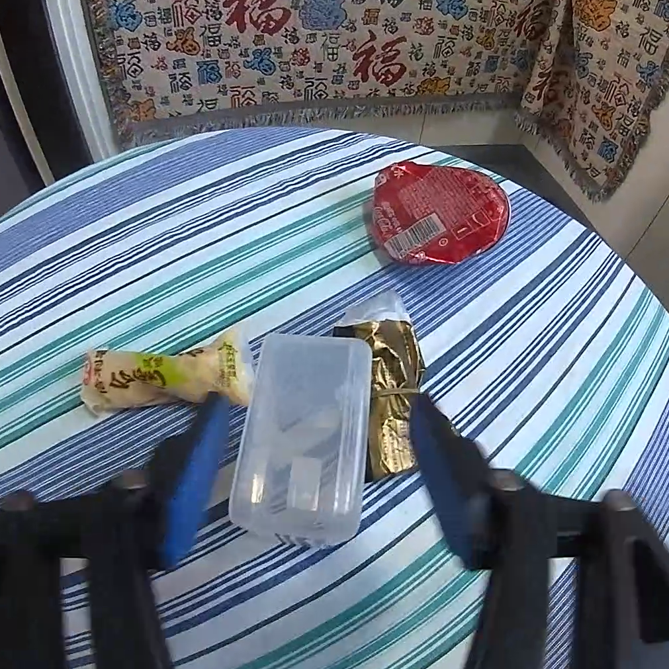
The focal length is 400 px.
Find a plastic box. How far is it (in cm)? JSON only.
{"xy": [300, 463], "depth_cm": 8.6}
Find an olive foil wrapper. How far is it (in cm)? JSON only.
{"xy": [392, 341], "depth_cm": 17.6}
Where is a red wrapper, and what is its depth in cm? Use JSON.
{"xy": [443, 215], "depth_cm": 21.6}
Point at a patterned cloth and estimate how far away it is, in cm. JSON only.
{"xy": [554, 358], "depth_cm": 20.7}
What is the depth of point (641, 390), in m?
0.193
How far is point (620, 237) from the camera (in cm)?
74.6
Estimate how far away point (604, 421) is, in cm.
18.2
